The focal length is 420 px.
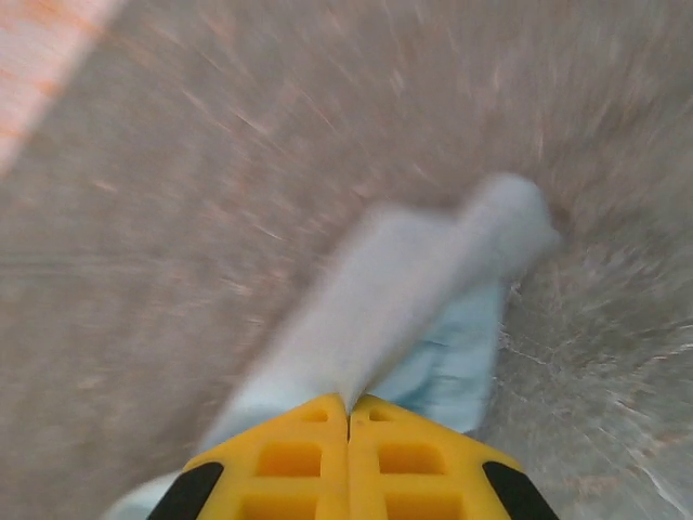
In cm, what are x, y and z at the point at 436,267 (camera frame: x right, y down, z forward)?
(3.0, 0.4, 14.9)

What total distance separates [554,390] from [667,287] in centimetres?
4.6

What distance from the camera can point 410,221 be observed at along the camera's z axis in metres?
0.161

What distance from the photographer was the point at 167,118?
0.804 feet

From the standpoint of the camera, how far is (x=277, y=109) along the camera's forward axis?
199 mm

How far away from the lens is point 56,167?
320mm

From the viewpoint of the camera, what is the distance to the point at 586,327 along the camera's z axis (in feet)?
0.436

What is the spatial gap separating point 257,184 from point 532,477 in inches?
6.58

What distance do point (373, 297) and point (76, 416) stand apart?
0.914ft

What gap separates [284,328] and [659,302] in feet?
0.478

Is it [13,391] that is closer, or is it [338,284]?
[338,284]

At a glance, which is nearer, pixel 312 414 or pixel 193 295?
pixel 312 414

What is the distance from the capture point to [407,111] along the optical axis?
0.164 m

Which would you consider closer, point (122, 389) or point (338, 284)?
point (338, 284)

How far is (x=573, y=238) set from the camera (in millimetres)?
134

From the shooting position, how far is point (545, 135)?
0.453 feet

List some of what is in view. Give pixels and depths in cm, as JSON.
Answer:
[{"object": "blurred blue cloth", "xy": [422, 303], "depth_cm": 14.6}]

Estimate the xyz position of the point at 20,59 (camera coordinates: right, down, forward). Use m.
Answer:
(-0.239, -0.142, 0.303)
